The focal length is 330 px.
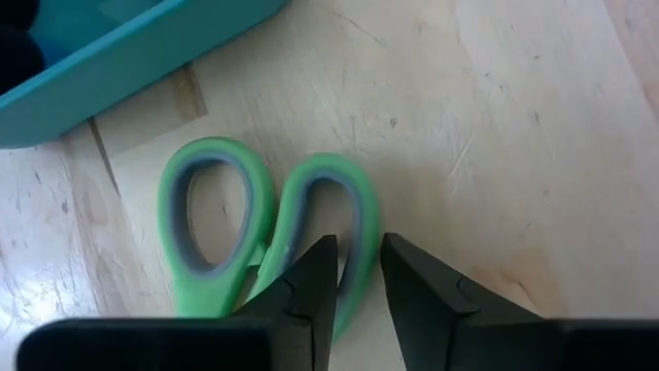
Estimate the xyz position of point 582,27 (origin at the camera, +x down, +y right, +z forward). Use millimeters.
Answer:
(-46, 72, 95)

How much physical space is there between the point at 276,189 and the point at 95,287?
74 millimetres

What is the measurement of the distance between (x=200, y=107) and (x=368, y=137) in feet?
0.182

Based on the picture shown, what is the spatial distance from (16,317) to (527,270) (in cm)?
17.3

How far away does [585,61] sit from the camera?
94 millimetres

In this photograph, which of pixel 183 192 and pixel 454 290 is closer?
pixel 454 290

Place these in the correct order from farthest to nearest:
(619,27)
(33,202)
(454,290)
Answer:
(33,202) → (619,27) → (454,290)

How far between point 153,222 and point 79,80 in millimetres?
46

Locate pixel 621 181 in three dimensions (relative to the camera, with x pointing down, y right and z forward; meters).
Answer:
(-0.002, 0.082, 0.093)

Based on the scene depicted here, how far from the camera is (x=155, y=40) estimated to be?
0.093m

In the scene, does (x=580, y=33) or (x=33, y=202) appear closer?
(x=580, y=33)

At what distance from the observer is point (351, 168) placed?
0.094 metres

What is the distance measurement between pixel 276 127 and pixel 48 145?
0.083 metres

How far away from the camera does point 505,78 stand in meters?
0.097

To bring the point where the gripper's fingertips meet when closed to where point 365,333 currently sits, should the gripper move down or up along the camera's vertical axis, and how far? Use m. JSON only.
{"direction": "down", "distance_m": 0.025}

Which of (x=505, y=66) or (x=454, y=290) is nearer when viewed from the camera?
(x=454, y=290)

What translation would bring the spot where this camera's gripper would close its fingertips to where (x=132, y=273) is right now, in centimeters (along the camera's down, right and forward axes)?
(1.0, -7.8, 0.2)

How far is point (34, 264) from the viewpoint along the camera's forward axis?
0.117 meters

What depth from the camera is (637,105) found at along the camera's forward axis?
0.093m

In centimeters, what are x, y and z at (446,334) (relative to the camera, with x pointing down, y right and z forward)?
(2.8, 2.2, 6.4)

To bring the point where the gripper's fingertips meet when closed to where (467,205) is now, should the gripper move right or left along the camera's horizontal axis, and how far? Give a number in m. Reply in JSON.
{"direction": "right", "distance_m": 0.030}

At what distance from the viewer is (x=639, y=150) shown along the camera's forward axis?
3.65 inches

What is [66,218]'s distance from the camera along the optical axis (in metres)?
0.116

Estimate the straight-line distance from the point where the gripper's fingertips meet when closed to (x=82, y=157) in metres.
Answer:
0.101

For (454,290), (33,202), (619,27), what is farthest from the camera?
(33,202)

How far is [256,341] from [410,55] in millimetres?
92

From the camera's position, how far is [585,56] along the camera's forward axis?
94 mm
